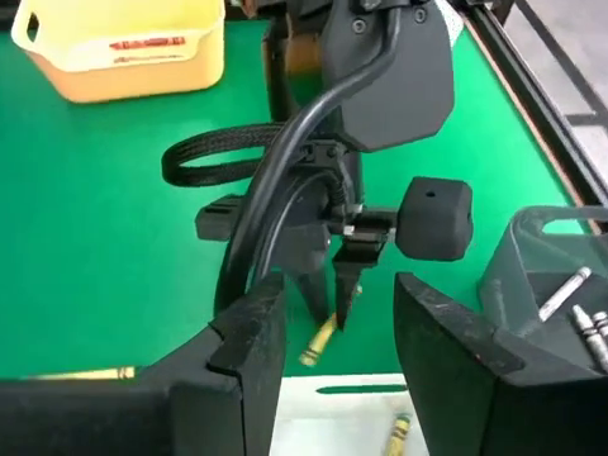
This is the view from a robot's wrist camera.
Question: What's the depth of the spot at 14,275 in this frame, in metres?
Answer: Relative to the camera, the spot at 14,275 sits at a depth of 0.336 metres.

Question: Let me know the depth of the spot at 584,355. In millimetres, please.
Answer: Seen from the camera, the spot at 584,355 lies at a depth of 299 millimetres.

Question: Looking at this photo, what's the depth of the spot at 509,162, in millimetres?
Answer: The spot at 509,162 appears at a camera distance of 416 millimetres.

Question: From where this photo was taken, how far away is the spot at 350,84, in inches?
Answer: The spot at 350,84 appears at a camera distance of 5.7 inches.

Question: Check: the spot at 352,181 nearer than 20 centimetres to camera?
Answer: No

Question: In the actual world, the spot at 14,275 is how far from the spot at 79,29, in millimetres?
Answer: Taking depth into account, the spot at 14,275 and the spot at 79,29 are 312 millimetres apart.

